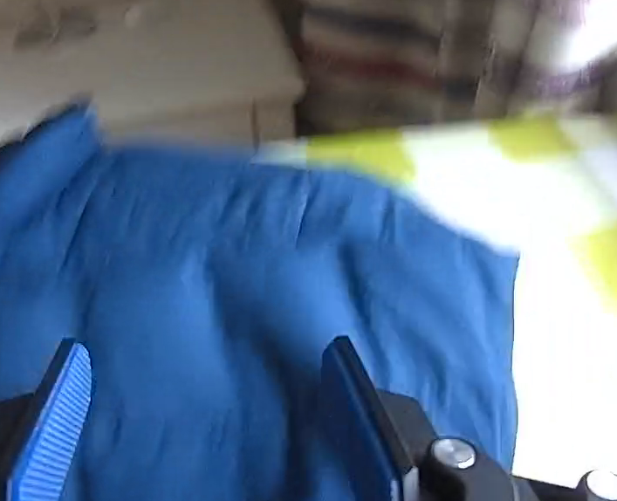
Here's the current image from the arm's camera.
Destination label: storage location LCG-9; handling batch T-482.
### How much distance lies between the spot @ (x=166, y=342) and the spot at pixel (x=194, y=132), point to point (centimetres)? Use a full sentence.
The direct distance between the spot @ (x=166, y=342) and the spot at pixel (x=194, y=132) works out to 50.6 cm.

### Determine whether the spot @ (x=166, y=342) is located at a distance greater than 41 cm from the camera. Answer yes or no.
no

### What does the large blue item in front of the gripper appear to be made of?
Fabric

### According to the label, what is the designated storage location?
LCG-9

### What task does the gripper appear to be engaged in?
Handling or arranging a blue cloth item

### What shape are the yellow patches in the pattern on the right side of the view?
Roughly square

